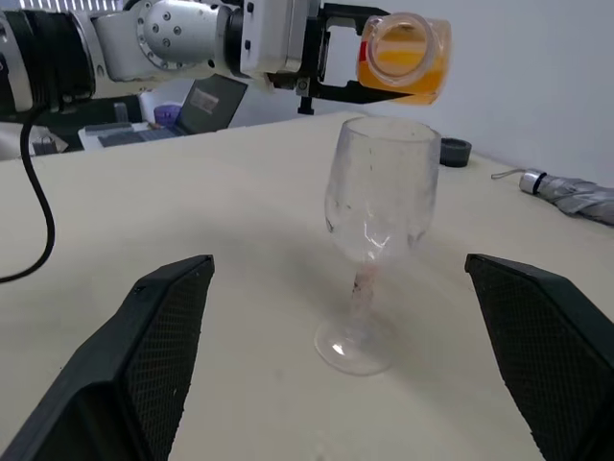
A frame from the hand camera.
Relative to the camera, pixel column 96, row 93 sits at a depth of 30.3 centimetres.
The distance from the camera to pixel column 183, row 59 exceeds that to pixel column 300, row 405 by 4.3 centimetres.
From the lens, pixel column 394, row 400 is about 26.5 centimetres away.
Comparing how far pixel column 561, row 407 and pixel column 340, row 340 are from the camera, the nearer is pixel column 561, row 407.
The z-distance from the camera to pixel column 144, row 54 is 29.7 centimetres.
